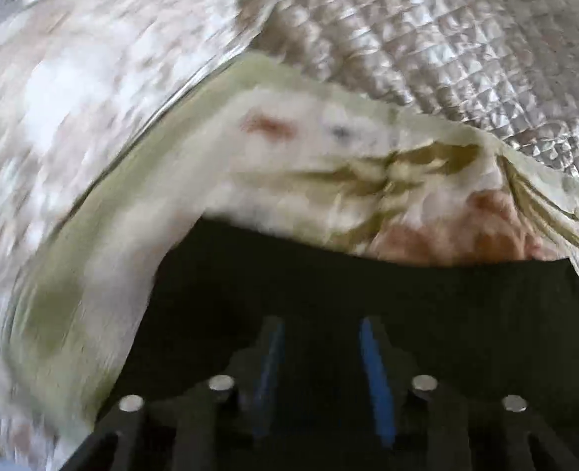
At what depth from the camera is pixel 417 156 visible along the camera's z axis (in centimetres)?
30.8

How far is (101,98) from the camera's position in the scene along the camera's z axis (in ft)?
0.647

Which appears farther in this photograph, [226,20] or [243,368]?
[226,20]

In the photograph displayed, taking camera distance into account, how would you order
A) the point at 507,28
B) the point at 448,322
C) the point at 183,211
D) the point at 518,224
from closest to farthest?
1. the point at 448,322
2. the point at 183,211
3. the point at 518,224
4. the point at 507,28

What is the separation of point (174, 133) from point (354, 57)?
292mm

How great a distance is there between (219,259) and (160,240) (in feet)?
0.154

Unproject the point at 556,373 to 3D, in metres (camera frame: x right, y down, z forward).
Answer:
(0.184, 0.097, 0.136)

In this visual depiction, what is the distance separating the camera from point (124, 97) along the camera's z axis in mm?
221

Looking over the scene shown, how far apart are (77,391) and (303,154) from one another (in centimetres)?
25.5

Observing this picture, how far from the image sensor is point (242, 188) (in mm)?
230

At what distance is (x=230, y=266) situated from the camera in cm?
17.3

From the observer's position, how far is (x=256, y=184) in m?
0.234

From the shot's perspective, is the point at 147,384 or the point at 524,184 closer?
the point at 147,384

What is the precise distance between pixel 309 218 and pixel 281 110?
162 millimetres

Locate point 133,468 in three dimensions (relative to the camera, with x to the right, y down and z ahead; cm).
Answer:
(-3.6, 5.0, 4.6)

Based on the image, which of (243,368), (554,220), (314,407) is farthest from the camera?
(554,220)

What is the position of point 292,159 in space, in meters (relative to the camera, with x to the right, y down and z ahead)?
(0.002, -0.067, 0.265)

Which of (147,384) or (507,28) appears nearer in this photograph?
(147,384)

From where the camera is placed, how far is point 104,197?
0.198 m

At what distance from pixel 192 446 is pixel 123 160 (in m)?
0.232

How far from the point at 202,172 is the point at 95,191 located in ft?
0.290

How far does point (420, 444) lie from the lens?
0.184 ft

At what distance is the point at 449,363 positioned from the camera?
0.146 m
